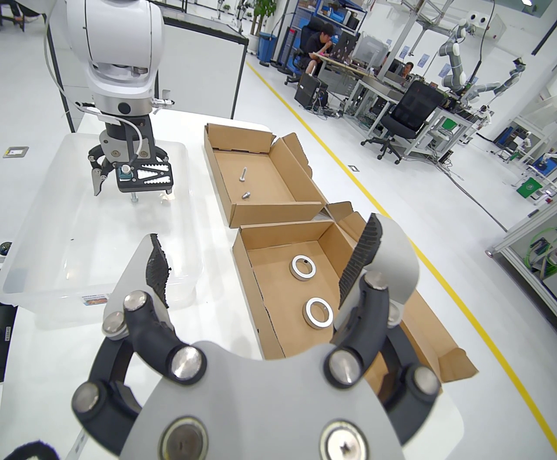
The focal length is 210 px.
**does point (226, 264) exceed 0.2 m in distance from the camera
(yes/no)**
yes

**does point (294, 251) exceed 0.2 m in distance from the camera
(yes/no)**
yes

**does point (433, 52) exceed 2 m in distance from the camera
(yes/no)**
yes

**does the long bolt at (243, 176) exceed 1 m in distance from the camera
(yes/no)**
no

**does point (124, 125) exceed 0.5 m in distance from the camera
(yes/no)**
no

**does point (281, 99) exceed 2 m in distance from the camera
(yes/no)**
yes

